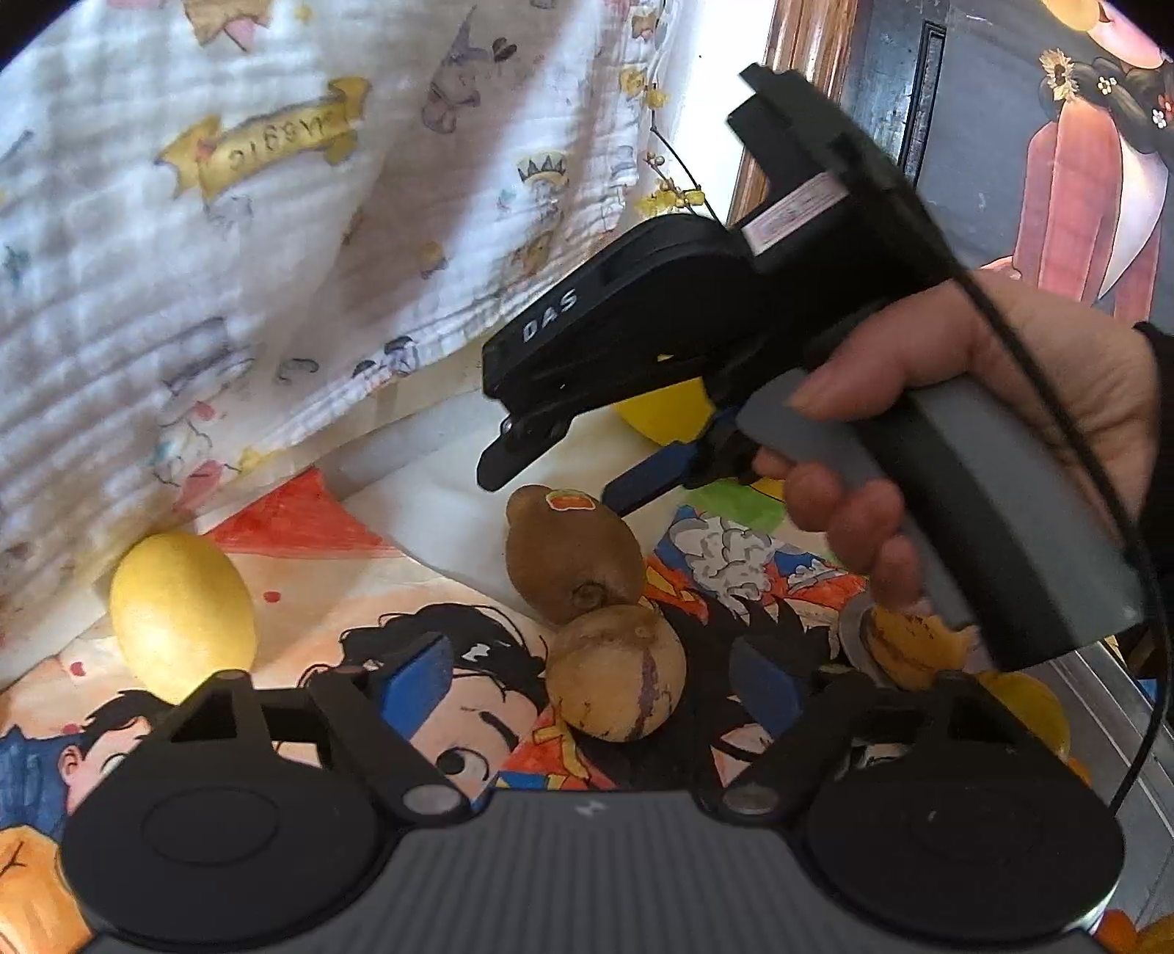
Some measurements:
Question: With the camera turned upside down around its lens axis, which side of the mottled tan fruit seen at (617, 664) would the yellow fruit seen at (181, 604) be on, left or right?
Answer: right

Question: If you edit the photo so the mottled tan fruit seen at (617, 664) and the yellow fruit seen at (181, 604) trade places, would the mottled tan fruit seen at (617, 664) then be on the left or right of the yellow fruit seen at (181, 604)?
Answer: left

